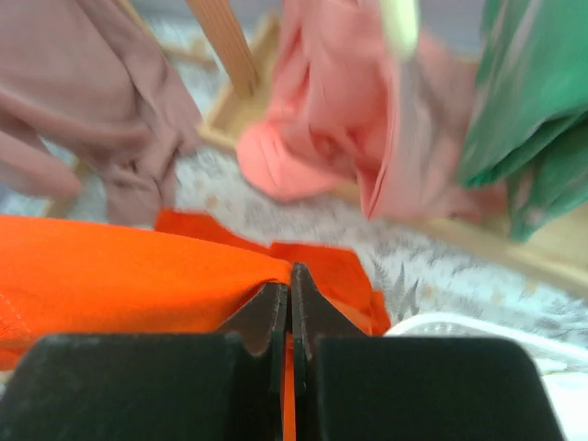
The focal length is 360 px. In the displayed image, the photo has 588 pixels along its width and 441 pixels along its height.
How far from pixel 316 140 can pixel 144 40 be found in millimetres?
413

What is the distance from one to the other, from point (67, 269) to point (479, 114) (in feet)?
1.154

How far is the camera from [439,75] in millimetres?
410

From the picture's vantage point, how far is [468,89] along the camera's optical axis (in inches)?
17.11

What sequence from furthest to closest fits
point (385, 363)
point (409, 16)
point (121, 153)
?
point (121, 153) > point (409, 16) > point (385, 363)

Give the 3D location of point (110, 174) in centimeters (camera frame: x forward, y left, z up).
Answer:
(58.1, 29.7, 8.2)

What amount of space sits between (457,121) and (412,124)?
212mm

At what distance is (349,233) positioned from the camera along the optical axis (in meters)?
0.496

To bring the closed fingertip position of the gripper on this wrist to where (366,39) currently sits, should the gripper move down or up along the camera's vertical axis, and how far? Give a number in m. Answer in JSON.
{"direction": "up", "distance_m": 0.119}

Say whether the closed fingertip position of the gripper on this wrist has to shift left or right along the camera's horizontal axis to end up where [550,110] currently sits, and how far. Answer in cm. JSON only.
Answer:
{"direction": "right", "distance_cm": 13.1}

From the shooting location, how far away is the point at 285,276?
126 millimetres

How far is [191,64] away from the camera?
2.169ft

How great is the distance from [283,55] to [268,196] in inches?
7.64

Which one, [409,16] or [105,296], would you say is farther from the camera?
[105,296]

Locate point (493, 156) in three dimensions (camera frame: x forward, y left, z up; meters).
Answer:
(0.268, -0.149, 0.051)

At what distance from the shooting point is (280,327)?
0.083 metres

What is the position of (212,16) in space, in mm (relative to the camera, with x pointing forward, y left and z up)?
(436, 100, 254)

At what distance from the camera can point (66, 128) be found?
0.450 m

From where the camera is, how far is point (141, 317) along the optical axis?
0.468 feet

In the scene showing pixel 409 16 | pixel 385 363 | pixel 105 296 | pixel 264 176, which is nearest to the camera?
pixel 385 363

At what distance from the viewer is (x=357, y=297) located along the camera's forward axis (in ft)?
1.455

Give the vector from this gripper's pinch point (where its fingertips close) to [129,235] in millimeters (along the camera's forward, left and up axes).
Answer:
(-4, 65, 15)

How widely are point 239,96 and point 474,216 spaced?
15.27 inches

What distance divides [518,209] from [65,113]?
525 millimetres

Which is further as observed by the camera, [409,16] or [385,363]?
[409,16]

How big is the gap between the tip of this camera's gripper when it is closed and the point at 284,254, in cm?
33.7

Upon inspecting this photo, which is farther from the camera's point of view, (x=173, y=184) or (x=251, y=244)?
(x=173, y=184)
